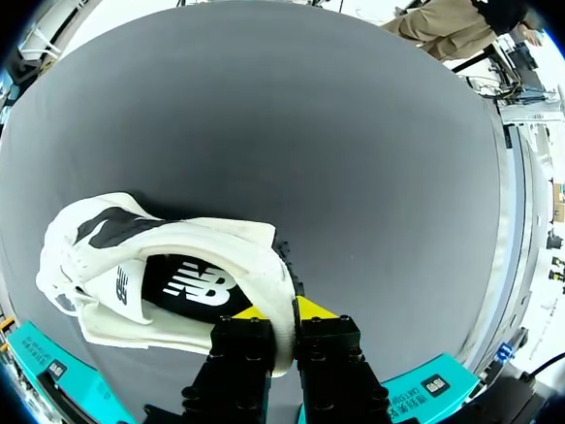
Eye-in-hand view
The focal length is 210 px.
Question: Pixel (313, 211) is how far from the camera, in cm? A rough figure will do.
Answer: Roughly 22cm.

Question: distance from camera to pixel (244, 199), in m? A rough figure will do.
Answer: Roughly 0.20m.

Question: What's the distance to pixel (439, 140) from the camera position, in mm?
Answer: Roughly 240mm.

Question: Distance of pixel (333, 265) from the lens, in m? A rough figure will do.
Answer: Roughly 0.22m.

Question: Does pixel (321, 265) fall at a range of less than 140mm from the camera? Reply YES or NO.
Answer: NO.

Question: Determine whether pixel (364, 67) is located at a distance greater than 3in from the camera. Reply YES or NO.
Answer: YES.

